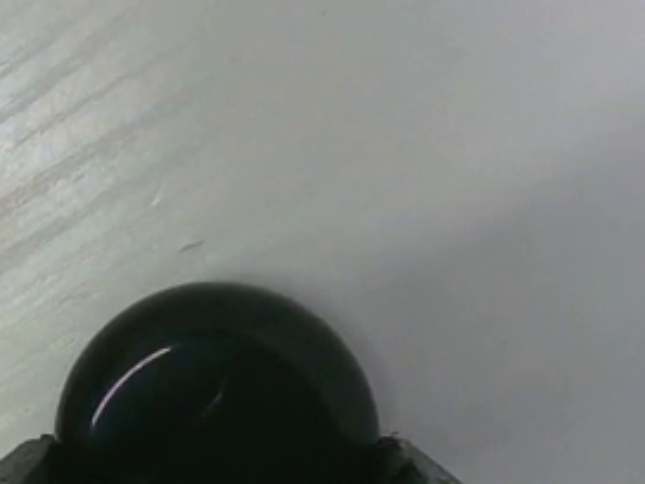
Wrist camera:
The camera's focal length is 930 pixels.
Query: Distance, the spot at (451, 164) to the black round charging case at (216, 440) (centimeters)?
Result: approx. 5.6 cm
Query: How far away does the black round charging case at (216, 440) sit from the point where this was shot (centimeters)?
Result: approx. 13.4 cm
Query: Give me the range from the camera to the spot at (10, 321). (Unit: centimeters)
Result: approx. 14.6 cm
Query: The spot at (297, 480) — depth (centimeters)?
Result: approx. 13.5 cm
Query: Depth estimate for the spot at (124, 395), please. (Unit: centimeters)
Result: approx. 13.3 cm
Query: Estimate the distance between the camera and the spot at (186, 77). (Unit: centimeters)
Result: approx. 14.7 cm
